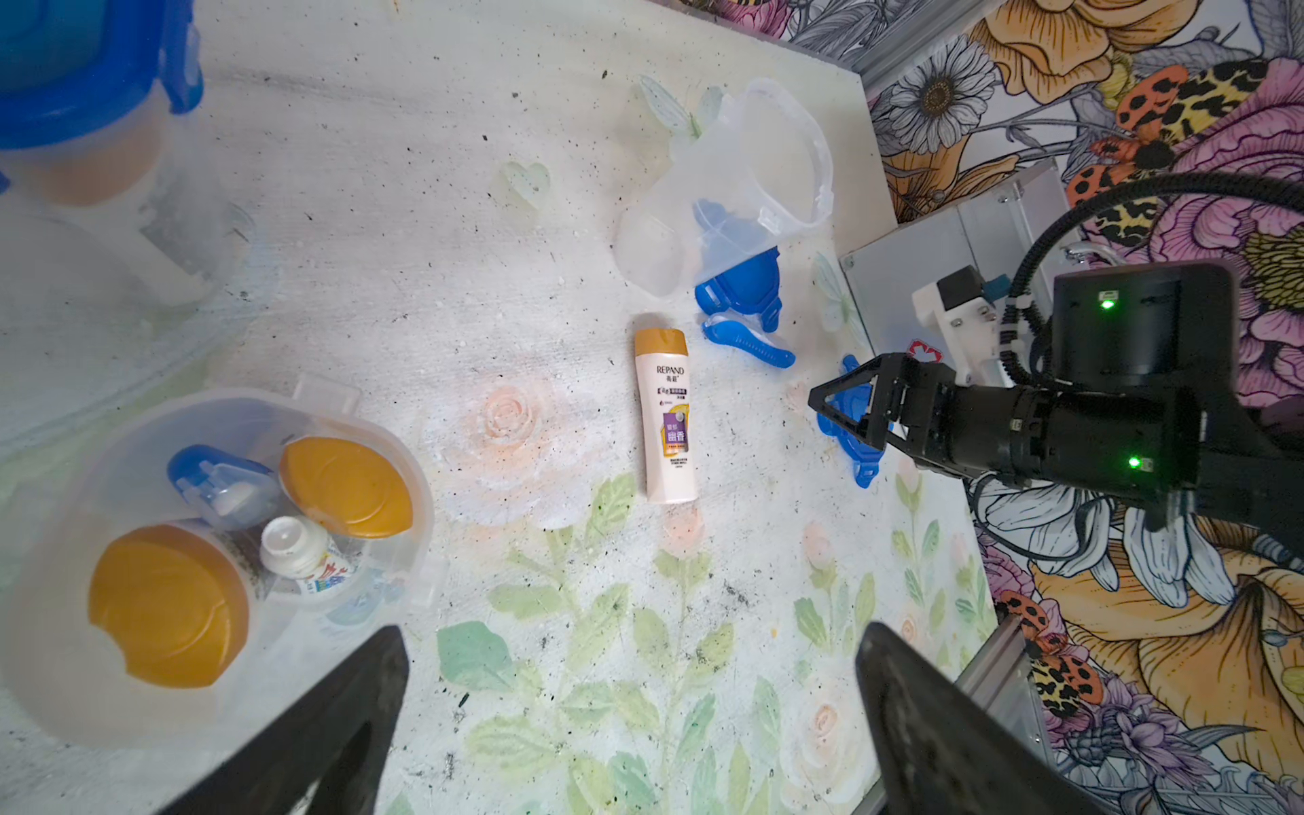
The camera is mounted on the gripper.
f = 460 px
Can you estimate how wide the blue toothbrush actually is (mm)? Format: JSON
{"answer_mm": 21}
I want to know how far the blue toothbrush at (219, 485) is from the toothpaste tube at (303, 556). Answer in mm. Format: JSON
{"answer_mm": 32}
